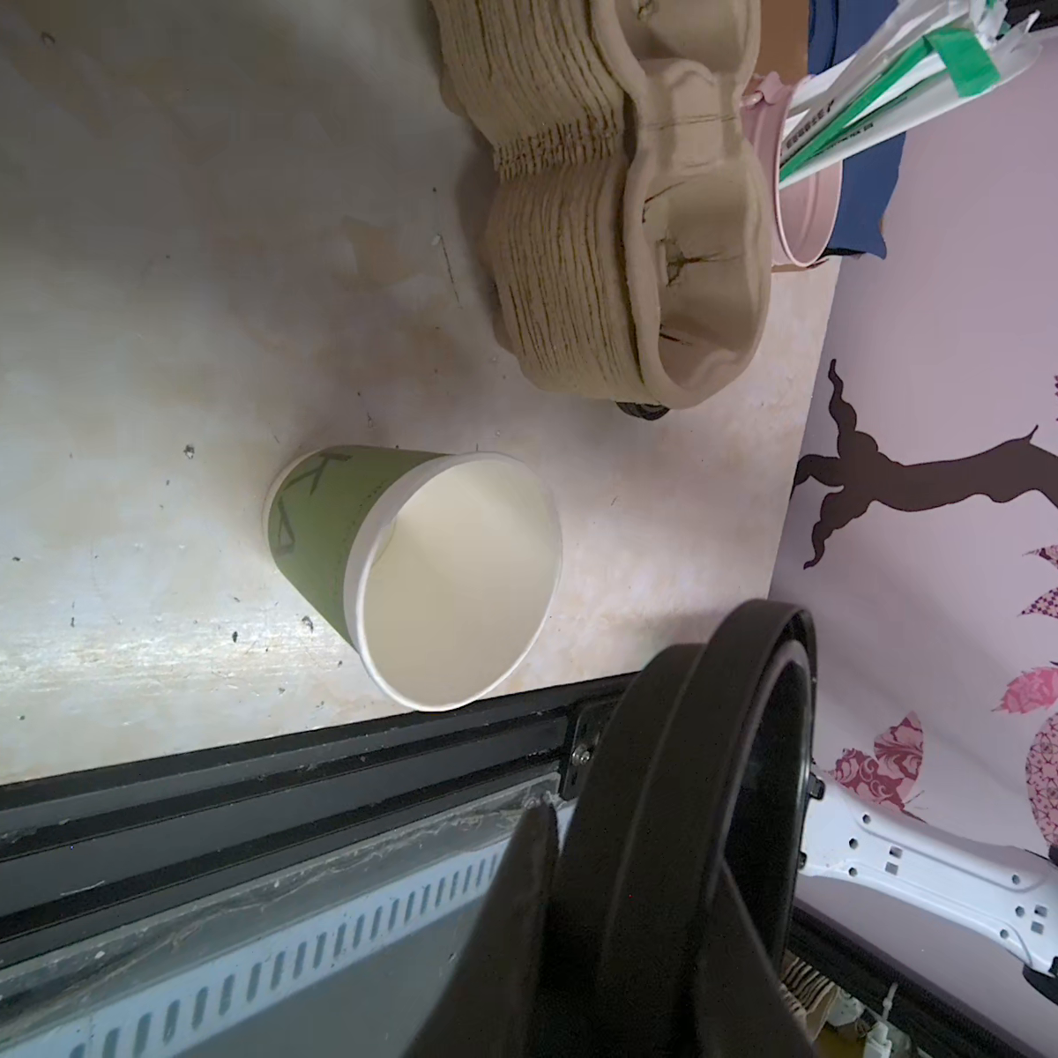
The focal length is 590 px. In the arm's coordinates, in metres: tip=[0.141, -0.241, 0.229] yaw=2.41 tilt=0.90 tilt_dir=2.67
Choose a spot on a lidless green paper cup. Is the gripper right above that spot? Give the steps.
Lidless green paper cup: pixel (450, 611)
Where the gripper would land: (157, 548)
Gap right in the image ~ 0.084 m
Gap up in the image ~ -0.035 m
Image right, in the arm's axes = (cos(yaw), sin(yaw)) = (cos(2.41), sin(2.41)) = (-0.744, 0.668)
Image up, in the arm's axes = (-sin(yaw), cos(yaw)) = (-0.668, -0.744)
Move = gap right * image right + gap up * image up = 0.084 * (-0.744, 0.668) + (-0.035) * (-0.668, -0.744) = (-0.039, 0.082) m
Goal = tip + move = (0.141, -0.241) + (-0.039, 0.082) = (0.102, -0.159) m
Distance to move = sqrt((-0.039)**2 + 0.082**2) = 0.091 m
Lined up (within 0.02 m)? 0.091 >= 0.02, so no
